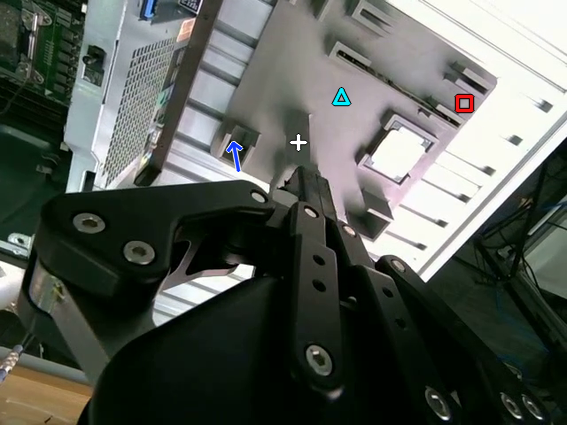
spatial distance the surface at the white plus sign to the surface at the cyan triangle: 3.3 inches
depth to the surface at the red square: 13.4 inches
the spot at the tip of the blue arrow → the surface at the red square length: 9.1 inches
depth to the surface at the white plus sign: 11.7 inches
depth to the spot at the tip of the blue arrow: 14.1 inches
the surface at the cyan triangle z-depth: 13.5 inches
